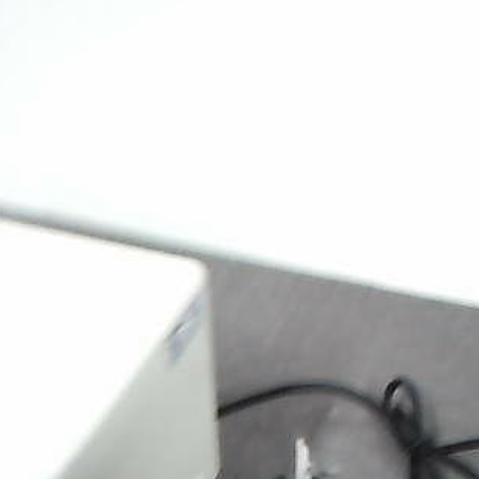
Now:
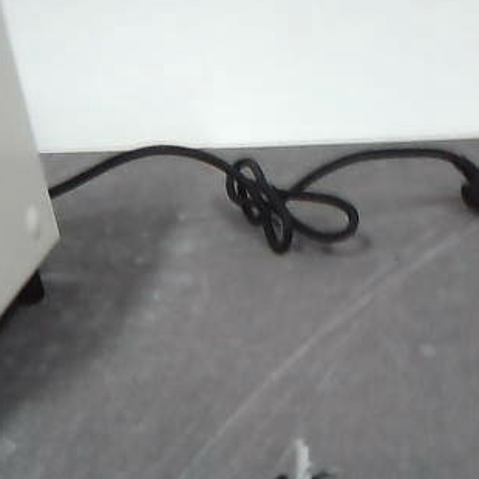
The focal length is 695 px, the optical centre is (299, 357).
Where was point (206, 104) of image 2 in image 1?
[379, 252]
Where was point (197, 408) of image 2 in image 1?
out of view
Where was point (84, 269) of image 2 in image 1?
out of view
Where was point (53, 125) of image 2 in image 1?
[228, 238]
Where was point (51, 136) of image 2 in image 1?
[225, 246]
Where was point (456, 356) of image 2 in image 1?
out of view
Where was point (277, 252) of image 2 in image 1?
out of view
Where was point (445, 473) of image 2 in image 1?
out of view
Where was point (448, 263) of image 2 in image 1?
out of view
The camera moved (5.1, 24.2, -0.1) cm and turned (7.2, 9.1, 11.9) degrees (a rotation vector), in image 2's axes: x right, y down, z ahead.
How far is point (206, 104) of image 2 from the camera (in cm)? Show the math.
Same point in image 1: (379, 252)
Lens distortion: small
Corrected for the turn = (379, 252) rotated by (-7.2, -9.1, -11.9) degrees = (255, 337)
Disparity in y = 337 - 104 = 233 px
Pixels from centre = 337 - 357 = -20 px
Depth = (focal length * move down - pixels from centre * move ahead) / disparity = (695 * 24.2 - (-20) * (-0.1)) / 233 = (16819 - 2) / 233 = 16817 / 233 = 72.2 cm
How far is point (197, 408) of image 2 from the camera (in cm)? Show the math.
Same point in image 1: out of view, so can't triangulate
Depth ~ 35.2 cm
